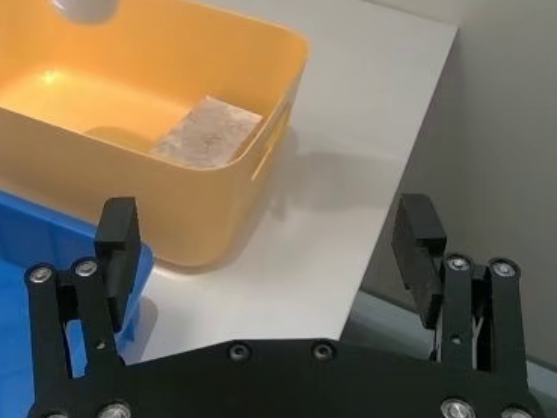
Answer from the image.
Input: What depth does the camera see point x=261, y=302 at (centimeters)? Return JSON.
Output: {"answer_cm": 45.9}
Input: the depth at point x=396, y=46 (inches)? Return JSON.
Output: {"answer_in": 31.3}
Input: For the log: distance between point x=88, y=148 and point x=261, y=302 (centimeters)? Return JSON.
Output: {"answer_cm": 17.6}
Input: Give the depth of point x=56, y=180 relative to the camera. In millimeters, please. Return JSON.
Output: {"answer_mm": 414}
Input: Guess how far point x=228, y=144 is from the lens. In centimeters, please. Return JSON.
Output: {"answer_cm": 53.1}
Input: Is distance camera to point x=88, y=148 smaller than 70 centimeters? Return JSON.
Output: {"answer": true}
